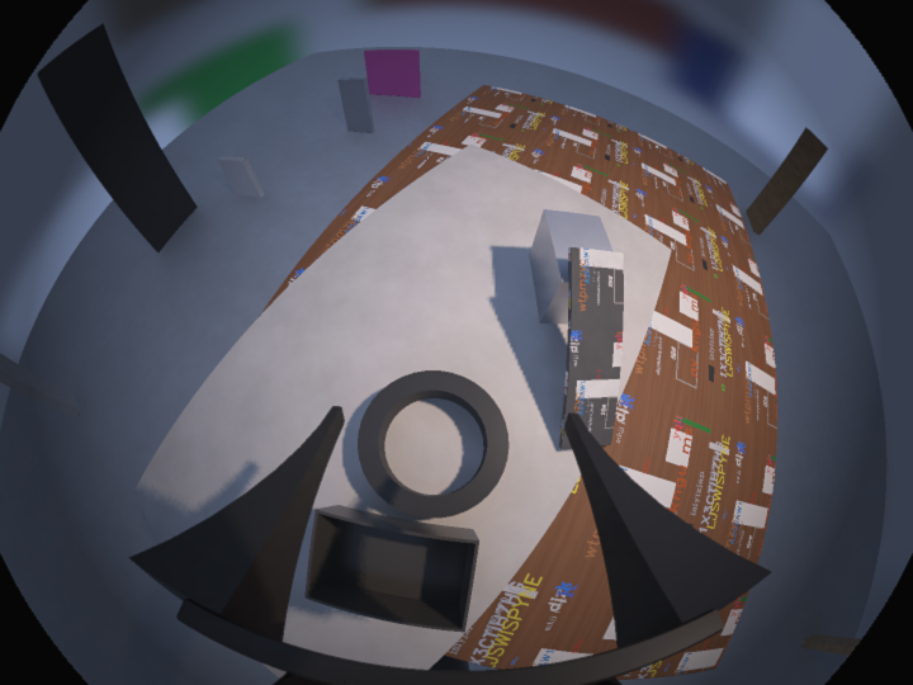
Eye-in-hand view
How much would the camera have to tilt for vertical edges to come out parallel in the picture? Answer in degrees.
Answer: around 65°
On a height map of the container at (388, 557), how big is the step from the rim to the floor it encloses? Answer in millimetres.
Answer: around 44 millimeters
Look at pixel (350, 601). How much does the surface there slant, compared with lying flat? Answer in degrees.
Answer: around 90°
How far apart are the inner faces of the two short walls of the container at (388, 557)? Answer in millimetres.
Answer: around 99 millimeters
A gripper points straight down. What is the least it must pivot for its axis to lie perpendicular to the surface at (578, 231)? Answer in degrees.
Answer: around 0°
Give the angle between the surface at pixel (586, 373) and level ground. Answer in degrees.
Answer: around 30°
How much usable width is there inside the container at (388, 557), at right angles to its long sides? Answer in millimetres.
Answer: around 61 millimeters
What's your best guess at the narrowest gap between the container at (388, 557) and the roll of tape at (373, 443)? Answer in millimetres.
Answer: around 7 millimeters
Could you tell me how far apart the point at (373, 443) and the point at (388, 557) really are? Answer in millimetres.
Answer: around 90 millimeters
